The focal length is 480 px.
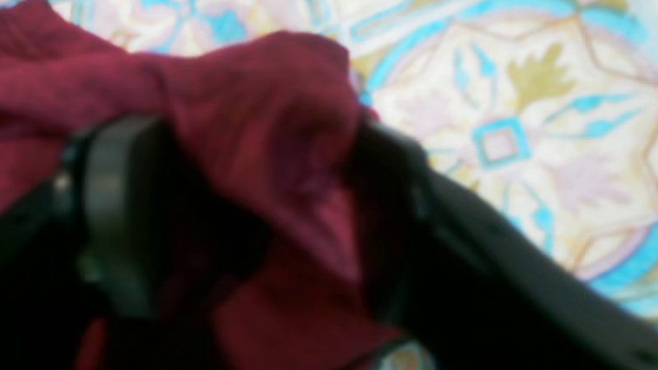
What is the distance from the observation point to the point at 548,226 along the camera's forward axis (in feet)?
0.44

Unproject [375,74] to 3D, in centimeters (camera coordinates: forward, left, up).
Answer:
(15.4, -1.4, 3.5)

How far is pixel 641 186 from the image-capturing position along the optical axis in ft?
0.43

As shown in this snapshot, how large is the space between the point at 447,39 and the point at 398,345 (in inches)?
3.53

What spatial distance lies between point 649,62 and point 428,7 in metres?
0.06

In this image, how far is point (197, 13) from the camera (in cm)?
17.7

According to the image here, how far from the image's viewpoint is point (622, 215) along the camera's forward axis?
0.430 feet

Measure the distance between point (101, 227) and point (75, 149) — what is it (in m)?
0.01

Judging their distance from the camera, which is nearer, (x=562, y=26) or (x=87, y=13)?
(x=562, y=26)

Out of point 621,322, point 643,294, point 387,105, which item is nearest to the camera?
point 621,322

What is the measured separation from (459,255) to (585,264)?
0.230 ft

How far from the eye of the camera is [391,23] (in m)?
0.15

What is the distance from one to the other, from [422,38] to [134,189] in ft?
0.34

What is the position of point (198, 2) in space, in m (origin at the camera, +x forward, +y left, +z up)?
(0.178, 0.051, 0.071)

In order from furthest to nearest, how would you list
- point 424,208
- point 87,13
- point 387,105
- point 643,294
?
point 87,13, point 387,105, point 643,294, point 424,208

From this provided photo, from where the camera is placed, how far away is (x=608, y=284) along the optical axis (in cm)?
12.9

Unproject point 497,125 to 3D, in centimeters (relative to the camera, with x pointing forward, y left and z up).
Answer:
(14.2, -4.6, 1.7)

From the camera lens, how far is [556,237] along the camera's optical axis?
0.439 ft

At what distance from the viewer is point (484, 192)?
140 mm

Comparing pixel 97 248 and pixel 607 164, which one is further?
pixel 607 164

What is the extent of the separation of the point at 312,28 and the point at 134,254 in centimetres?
10.8

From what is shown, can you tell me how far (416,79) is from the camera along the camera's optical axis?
15.0cm

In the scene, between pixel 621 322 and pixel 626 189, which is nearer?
pixel 621 322
